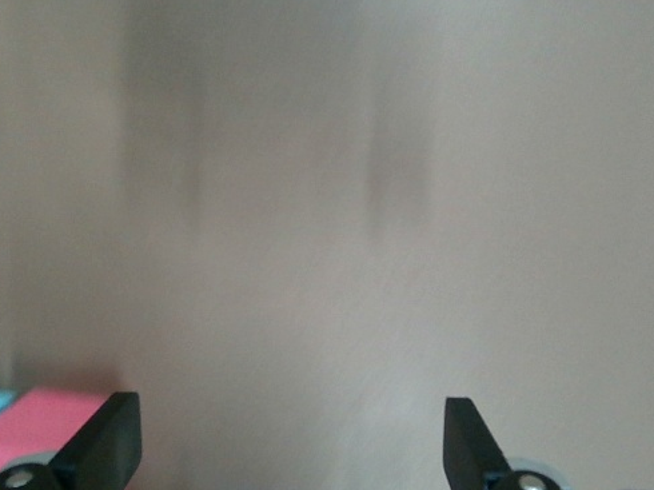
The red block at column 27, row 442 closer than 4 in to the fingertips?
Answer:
No
